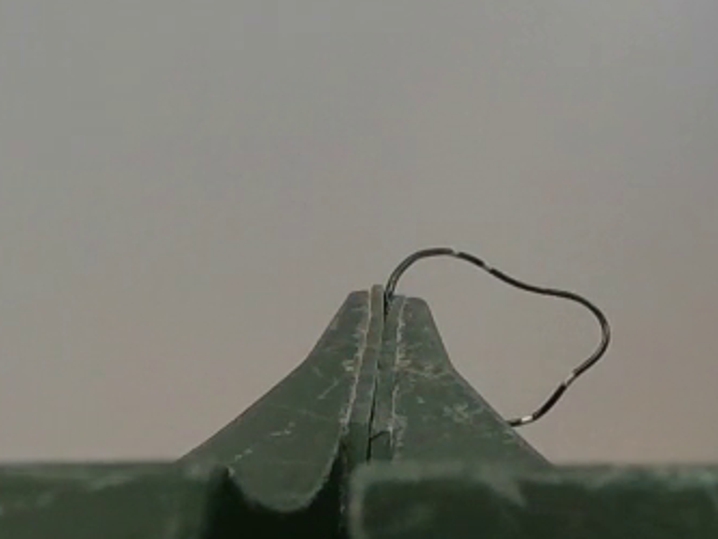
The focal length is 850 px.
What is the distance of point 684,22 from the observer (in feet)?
2.531

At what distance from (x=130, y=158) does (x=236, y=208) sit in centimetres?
8.9

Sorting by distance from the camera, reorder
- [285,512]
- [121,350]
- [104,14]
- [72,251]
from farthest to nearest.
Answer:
[121,350]
[72,251]
[104,14]
[285,512]

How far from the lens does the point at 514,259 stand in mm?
791

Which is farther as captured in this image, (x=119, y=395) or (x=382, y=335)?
(x=119, y=395)

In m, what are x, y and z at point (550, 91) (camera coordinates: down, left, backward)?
(-0.160, -0.173, -0.742)

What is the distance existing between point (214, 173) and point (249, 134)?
0.130 feet

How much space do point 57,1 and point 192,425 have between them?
0.352 meters

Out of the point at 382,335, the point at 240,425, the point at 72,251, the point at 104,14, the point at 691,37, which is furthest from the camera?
the point at 691,37

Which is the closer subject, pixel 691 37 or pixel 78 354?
pixel 78 354

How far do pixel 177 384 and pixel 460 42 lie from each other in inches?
14.37

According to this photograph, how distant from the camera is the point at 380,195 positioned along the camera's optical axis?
713 mm

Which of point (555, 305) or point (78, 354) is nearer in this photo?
point (78, 354)

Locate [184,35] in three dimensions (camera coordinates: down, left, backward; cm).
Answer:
(-16.8, 12.5, -60.7)

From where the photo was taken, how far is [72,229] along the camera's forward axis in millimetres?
627

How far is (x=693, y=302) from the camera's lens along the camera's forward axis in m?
0.909

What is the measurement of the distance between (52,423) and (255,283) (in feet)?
0.613

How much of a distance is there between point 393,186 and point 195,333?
0.663ft

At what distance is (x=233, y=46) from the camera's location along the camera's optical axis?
0.622 m

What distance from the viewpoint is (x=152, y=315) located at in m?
0.675

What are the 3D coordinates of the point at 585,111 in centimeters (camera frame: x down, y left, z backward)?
(-14.7, -21.0, -76.2)

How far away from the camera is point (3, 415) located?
65.7 cm

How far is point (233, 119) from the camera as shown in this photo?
25.30 inches
